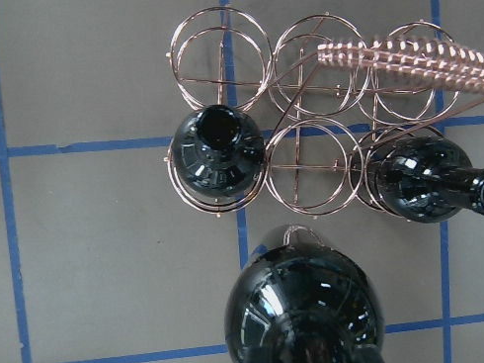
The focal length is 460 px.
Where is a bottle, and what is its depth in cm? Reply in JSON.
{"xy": [217, 146], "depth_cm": 25.2}
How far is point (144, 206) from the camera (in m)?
0.500
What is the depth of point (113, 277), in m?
0.502
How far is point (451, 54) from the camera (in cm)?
19.3
